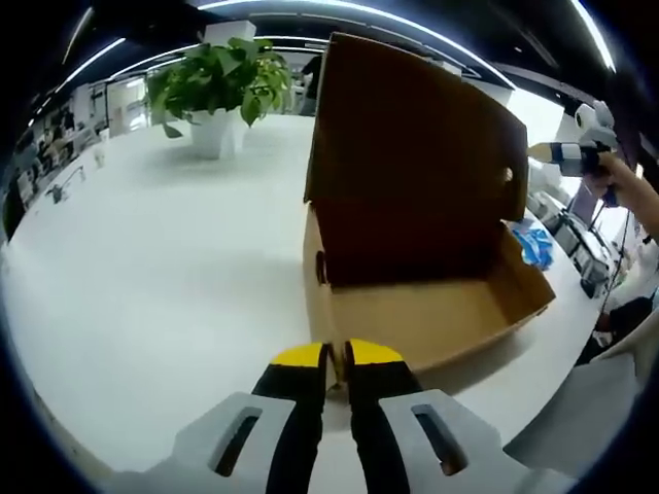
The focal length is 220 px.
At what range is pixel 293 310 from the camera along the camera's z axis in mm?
212

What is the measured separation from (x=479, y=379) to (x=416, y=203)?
219 millimetres

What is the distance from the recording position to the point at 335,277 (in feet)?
0.750

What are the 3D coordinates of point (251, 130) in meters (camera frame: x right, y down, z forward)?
(-0.297, -0.398, 0.636)

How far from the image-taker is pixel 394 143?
0.589 feet

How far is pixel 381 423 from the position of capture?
4.8 cm

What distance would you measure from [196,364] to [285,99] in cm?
56.1

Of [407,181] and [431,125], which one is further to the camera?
[407,181]

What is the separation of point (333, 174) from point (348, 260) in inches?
3.79

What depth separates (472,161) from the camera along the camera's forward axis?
20.1 cm

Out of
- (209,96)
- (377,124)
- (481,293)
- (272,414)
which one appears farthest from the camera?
(209,96)

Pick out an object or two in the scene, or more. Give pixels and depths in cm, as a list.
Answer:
- brown cardboard shoe box (432, 320): 20.5 cm
- white table (154, 257): 21.3 cm

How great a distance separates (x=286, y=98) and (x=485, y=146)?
46.7cm

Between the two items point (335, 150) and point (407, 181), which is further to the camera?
point (407, 181)

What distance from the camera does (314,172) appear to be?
17.6cm

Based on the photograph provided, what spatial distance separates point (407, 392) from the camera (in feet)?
0.199

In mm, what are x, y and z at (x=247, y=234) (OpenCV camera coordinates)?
(-122, -15, 277)

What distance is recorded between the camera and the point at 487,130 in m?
0.180
